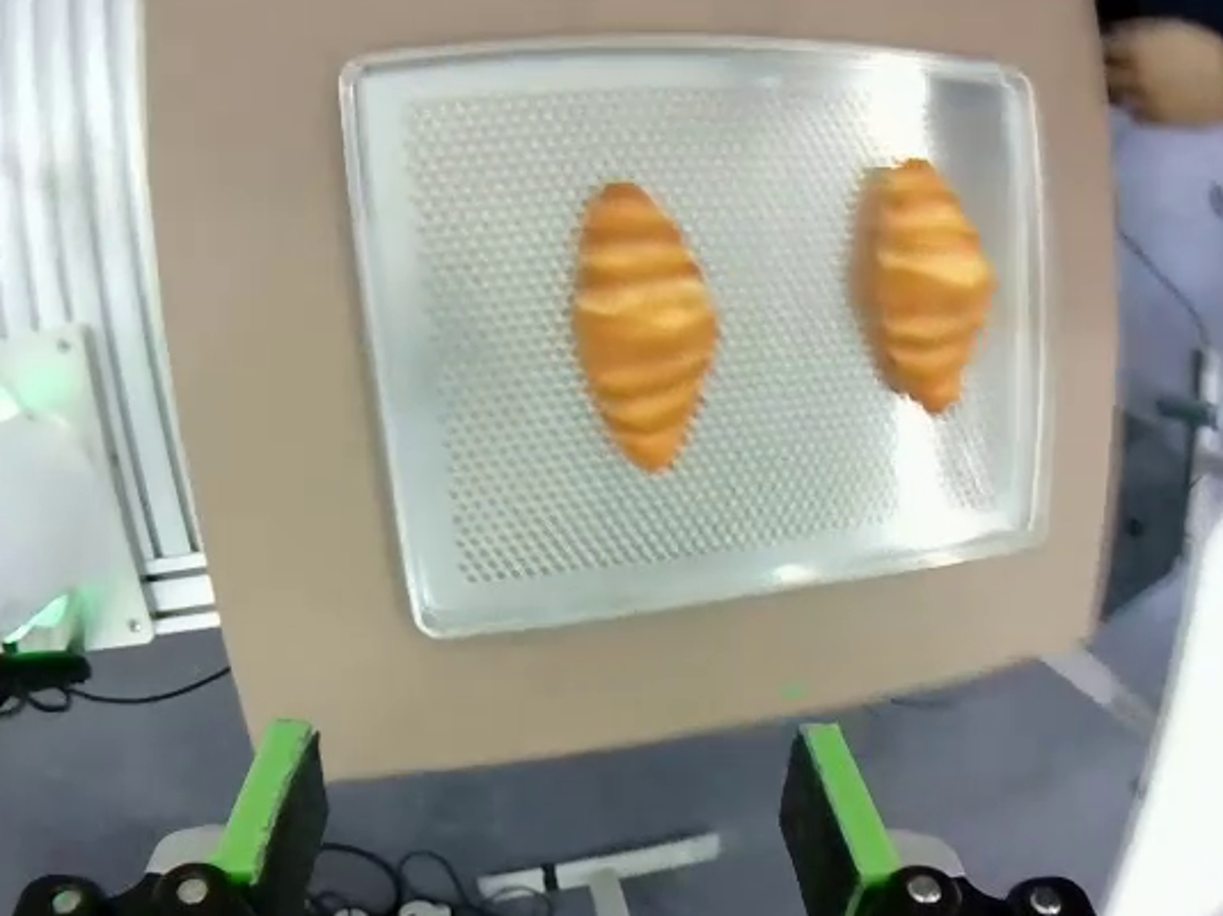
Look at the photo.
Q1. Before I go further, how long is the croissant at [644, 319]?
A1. 141 millimetres.

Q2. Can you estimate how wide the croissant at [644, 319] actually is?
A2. 71 millimetres.

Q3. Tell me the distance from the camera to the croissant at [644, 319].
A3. 386 millimetres.

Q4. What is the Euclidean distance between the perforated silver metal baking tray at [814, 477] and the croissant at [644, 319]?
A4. 156 millimetres.

